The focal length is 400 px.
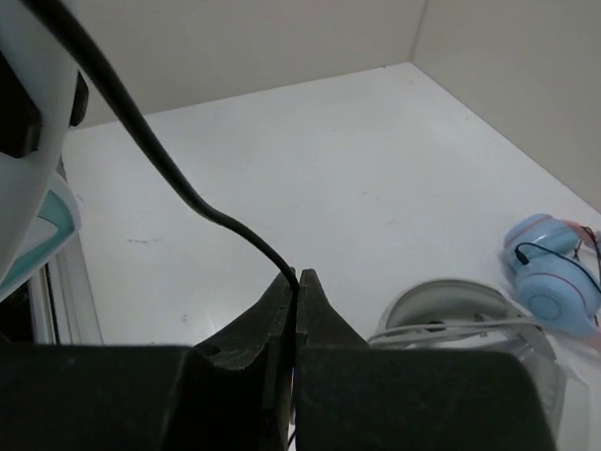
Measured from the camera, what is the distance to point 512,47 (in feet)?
2.069

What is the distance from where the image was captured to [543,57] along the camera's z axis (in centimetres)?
58.9

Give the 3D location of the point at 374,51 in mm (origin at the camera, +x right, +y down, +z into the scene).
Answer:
(149, -351, 796)

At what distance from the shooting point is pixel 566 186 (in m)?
0.621

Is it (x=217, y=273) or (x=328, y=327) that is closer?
(x=328, y=327)

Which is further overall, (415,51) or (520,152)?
(415,51)

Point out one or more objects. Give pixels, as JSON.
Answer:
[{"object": "thin black cable", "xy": [158, 154]}]

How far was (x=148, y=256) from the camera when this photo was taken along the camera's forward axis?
0.487 m

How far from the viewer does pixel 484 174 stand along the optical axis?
628 millimetres

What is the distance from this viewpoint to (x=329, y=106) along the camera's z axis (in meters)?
0.718

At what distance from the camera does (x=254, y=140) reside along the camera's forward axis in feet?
2.109

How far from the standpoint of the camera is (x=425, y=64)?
81.9 centimetres

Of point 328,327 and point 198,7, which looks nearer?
point 328,327

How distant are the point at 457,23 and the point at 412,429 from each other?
2.730ft

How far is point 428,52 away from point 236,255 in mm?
600

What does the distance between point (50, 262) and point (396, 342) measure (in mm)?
410

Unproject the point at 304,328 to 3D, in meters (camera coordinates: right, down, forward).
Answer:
(0.001, 0.023, 0.088)

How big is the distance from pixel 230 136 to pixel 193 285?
279 mm
